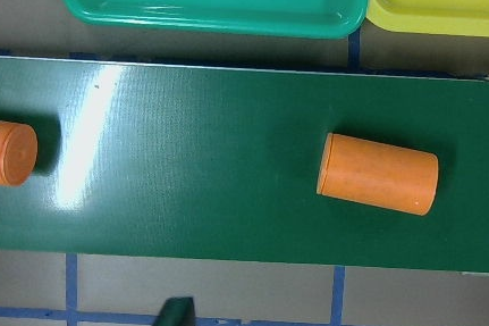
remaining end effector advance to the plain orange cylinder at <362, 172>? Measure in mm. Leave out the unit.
220

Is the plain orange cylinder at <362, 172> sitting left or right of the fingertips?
right

